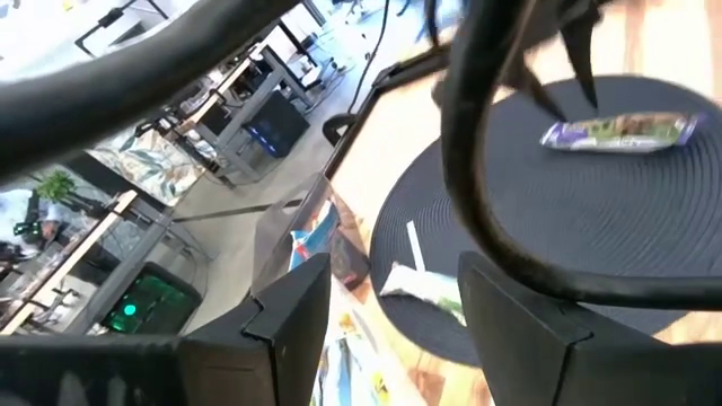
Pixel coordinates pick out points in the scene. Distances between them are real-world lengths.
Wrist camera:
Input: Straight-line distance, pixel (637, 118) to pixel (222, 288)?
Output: 2.55 meters
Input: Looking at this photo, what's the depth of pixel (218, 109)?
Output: 3.38 meters
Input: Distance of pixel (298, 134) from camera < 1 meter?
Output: no
